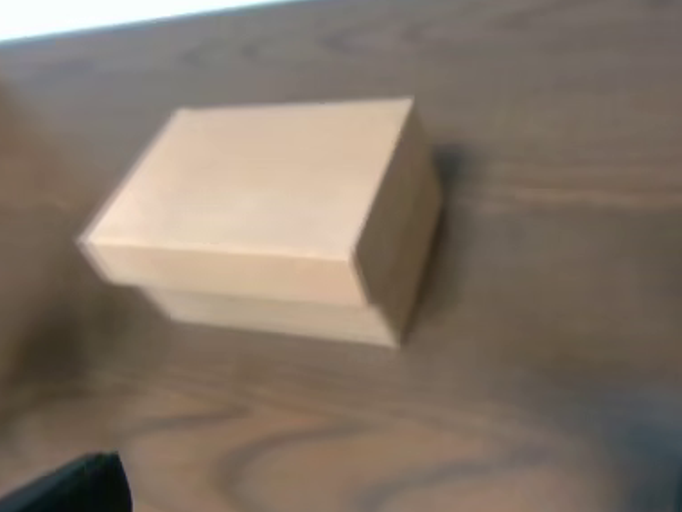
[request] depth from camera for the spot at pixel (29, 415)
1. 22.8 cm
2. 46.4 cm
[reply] 2. 46.4 cm
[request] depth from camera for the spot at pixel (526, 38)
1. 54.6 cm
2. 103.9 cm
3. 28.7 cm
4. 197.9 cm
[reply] 1. 54.6 cm
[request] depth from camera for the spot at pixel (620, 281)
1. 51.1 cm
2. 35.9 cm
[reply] 2. 35.9 cm
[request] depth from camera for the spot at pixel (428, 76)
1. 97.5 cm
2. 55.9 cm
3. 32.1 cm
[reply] 2. 55.9 cm
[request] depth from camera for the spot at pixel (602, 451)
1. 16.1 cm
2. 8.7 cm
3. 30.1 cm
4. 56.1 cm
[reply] 3. 30.1 cm
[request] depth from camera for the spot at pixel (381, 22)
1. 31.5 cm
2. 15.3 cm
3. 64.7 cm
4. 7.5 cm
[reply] 3. 64.7 cm
